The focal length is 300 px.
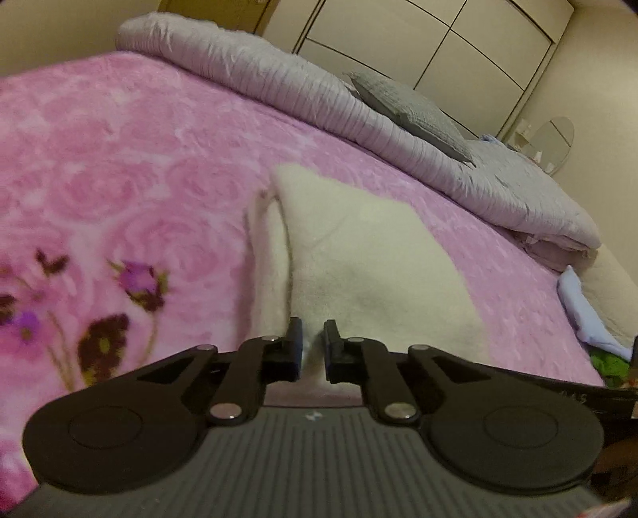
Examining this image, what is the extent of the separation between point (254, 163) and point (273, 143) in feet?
0.41

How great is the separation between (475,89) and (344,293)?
239.8 centimetres

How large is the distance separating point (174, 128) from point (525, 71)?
261.9cm

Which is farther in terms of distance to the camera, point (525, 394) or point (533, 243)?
point (533, 243)

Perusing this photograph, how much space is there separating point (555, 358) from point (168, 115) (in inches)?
33.48

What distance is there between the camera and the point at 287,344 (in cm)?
10.5

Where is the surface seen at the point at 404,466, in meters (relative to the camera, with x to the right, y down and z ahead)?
(0.017, 0.039, 0.043)

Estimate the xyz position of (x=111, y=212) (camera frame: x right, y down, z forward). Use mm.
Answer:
(-174, -38, 215)

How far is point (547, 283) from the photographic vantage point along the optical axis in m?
0.80

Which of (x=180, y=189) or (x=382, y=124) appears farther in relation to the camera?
(x=382, y=124)

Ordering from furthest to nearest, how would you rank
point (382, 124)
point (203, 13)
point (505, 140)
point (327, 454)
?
point (505, 140), point (203, 13), point (382, 124), point (327, 454)

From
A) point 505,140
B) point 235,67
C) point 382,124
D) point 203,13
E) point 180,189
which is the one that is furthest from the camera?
point 505,140

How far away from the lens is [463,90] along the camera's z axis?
5.917 ft

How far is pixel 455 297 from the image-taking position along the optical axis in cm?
24.8

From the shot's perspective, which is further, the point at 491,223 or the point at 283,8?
the point at 283,8

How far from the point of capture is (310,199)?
259mm

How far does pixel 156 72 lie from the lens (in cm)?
55.5

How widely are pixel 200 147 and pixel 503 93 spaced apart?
2446 millimetres

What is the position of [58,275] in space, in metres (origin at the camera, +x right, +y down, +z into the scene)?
(-0.171, 0.013, 0.146)

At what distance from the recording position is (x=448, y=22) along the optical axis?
1476mm

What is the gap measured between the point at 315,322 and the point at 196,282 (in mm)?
105

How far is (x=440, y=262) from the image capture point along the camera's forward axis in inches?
11.62

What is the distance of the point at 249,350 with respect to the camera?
93 mm
